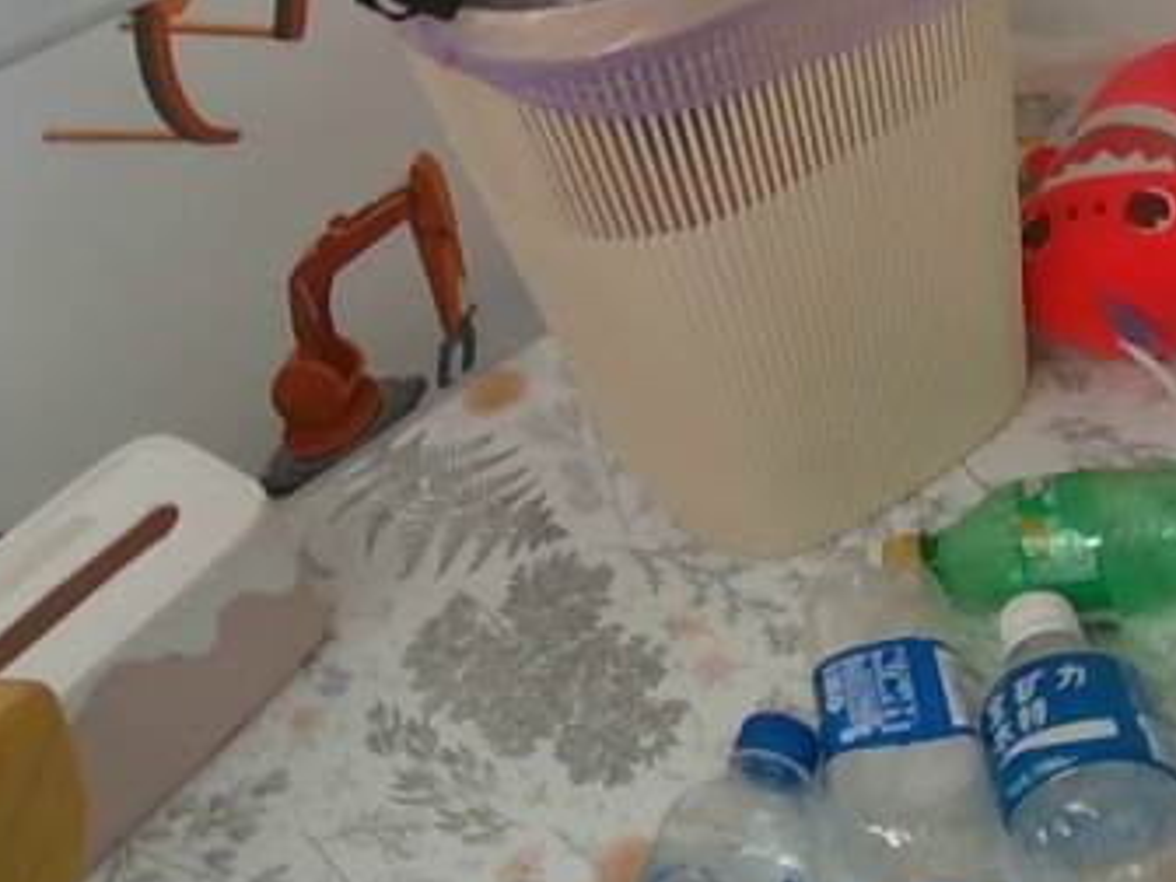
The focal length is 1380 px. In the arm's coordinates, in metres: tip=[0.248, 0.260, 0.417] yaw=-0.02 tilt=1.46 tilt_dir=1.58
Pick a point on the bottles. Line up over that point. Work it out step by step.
Bottles: pixel (1072, 722)
Where the gripper would land: below the image
Error right in the image: about 0.051 m
Error up in the image: about 0.245 m
Image right, in the arm's axes = (cos(yaw), sin(yaw)) = (cos(-0.02), sin(-0.02)) = (1.000, -0.020)
Image up, in the arm's axes = (-sin(yaw), cos(yaw)) = (0.020, 1.000)
Move = error right * image right + error up * image up = 0.051 * (1.000, -0.020) + 0.245 * (0.020, 1.000) = (0.056, 0.244) m
Target = tip + move = (0.248, 0.260) + (0.056, 0.244) = (0.304, 0.504) m
Length of the move = sqrt(0.056^2 + 0.244^2) = 0.250 m
Lined up already (within 0.02 m)? 0.250 >= 0.02, so no
